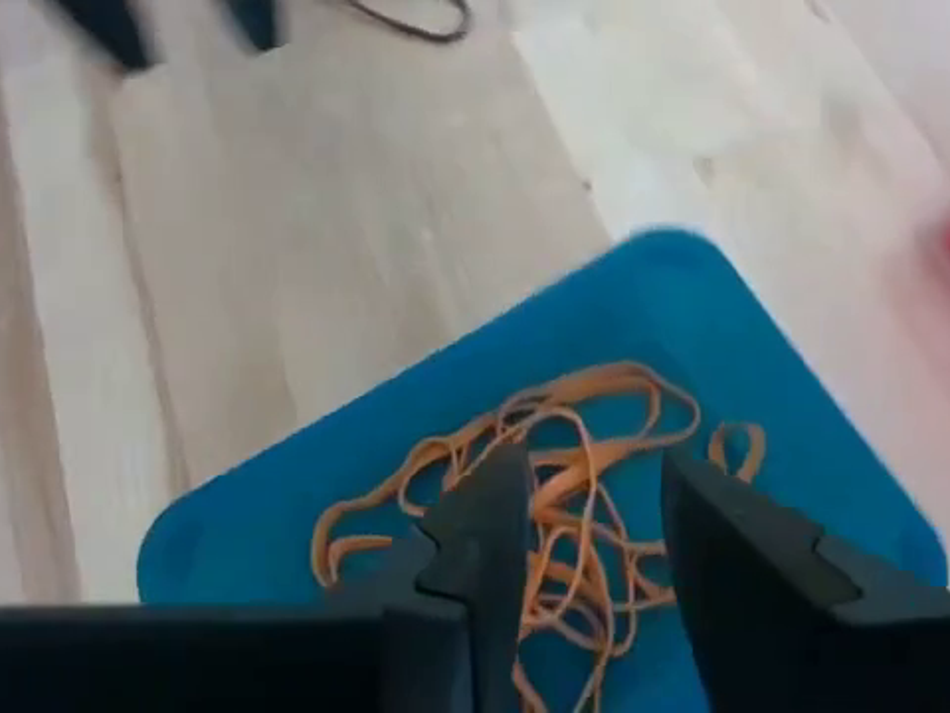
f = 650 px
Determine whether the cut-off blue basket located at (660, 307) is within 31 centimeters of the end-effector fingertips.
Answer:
Yes
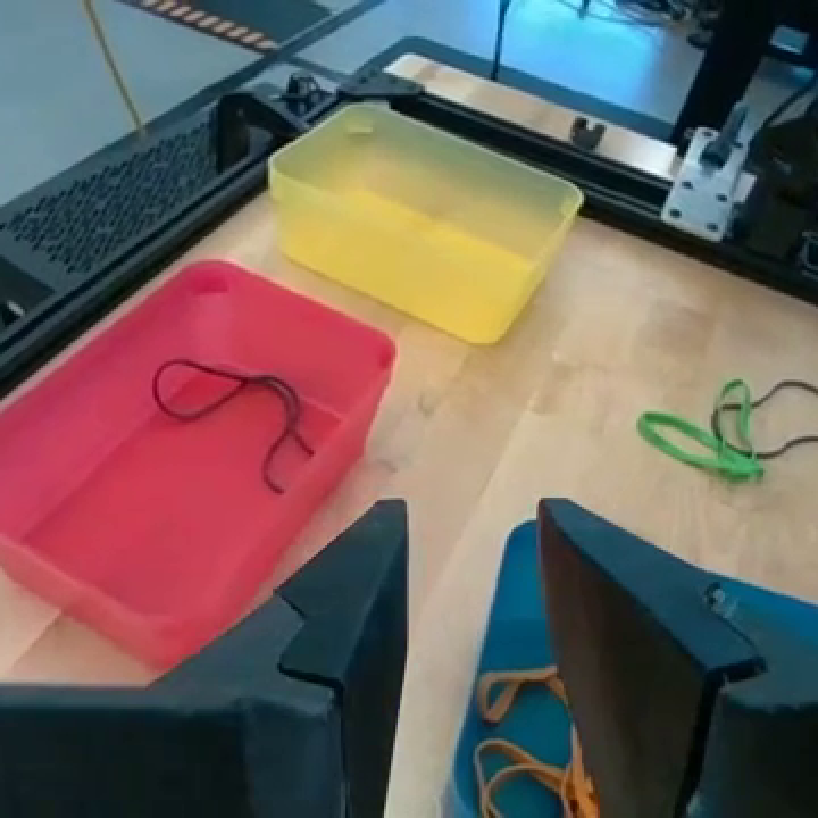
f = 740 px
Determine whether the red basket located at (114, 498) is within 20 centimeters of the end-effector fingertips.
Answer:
No
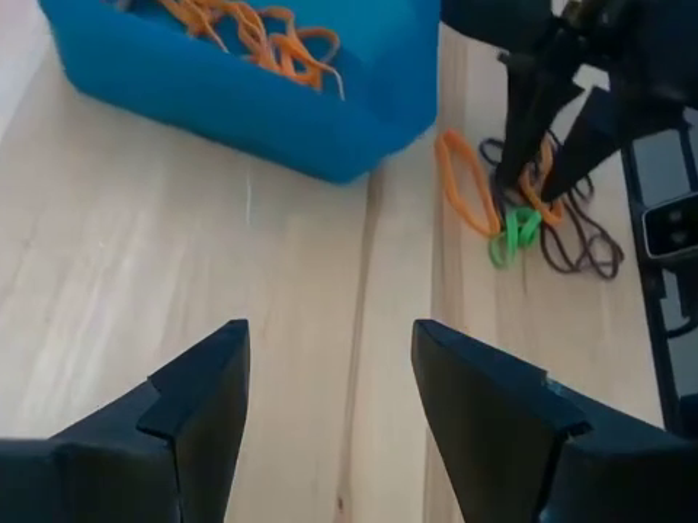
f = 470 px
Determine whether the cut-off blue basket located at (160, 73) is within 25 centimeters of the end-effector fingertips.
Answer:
Yes
